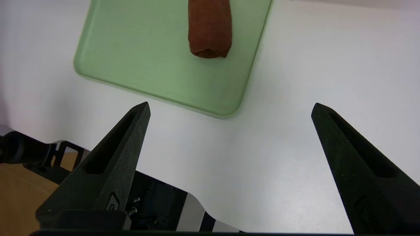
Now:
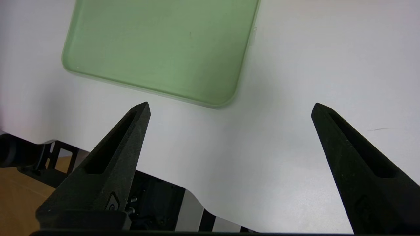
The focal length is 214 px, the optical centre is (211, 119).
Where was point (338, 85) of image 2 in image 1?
[337, 103]
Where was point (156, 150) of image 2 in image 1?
[163, 155]
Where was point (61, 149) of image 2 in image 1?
[67, 147]
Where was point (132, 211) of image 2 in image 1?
[135, 210]
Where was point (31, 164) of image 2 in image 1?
[38, 161]
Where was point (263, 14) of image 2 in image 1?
[269, 32]
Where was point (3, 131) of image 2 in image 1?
[11, 129]
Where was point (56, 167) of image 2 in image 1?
[61, 165]
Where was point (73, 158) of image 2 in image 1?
[79, 157]
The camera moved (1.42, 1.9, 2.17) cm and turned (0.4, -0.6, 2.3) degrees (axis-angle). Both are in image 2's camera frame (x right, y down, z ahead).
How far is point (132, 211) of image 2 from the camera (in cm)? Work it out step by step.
Match in image 1: (135, 210)
Lens distortion: small
Corrected for the turn = (135, 210) rotated by (-0.4, 0.6, -2.3) degrees = (141, 214)
Disparity in x = 141 - 132 = 9 px, too small to triangulate
Depth ~ 50.9 cm
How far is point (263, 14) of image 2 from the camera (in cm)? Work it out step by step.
Match in image 1: (269, 32)
Lens distortion: small
Corrected for the turn = (269, 32) rotated by (-0.4, 0.6, -2.3) degrees = (268, 31)
Disparity in y = 31 - 14 = 17 px
Pixels from centre = 31 - 119 = -88 px
Depth = (focal length * move down - pixels from centre * move ahead) / disparity = (214 * 1.9 - (-88) * 2.17) / 17 = (406.6 - (-190.96)) / 17 = 597.56 / 17 = 35.2 cm
